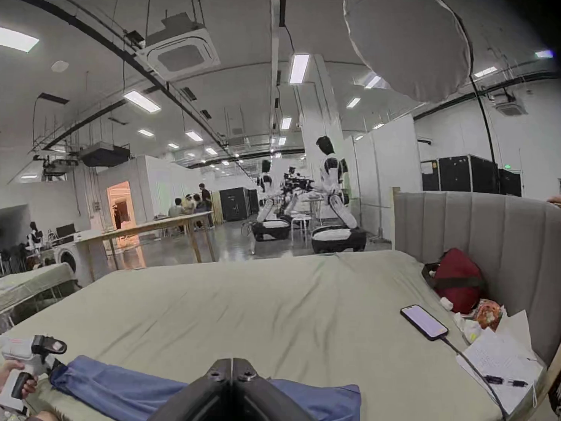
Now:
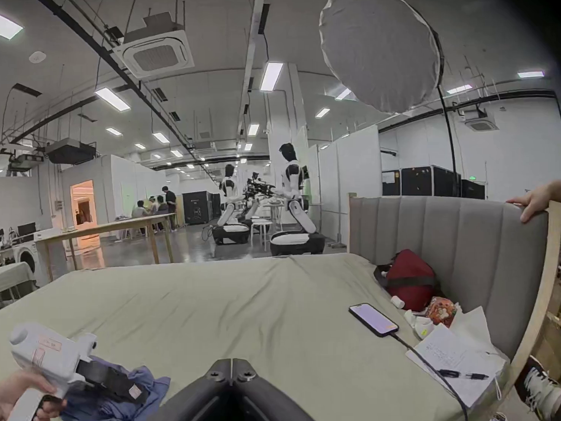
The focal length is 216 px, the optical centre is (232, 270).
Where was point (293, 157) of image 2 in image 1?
[330, 150]
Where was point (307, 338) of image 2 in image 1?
[361, 342]
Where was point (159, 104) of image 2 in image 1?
[189, 104]
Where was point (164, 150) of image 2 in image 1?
[197, 148]
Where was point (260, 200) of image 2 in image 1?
[298, 195]
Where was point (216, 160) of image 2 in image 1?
[250, 156]
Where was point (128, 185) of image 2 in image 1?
[165, 184]
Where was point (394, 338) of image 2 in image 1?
[445, 342]
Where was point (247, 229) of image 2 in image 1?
[287, 225]
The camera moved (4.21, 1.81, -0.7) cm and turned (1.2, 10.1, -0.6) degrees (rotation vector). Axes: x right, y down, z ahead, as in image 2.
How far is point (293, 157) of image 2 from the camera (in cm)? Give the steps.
Match in image 1: (330, 150)
Lens distortion: too large to triangulate
Depth ~ 246.0 cm
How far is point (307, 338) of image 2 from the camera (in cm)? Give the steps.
Match in image 1: (361, 342)
Lens distortion: too large to triangulate
Depth ~ 49.3 cm
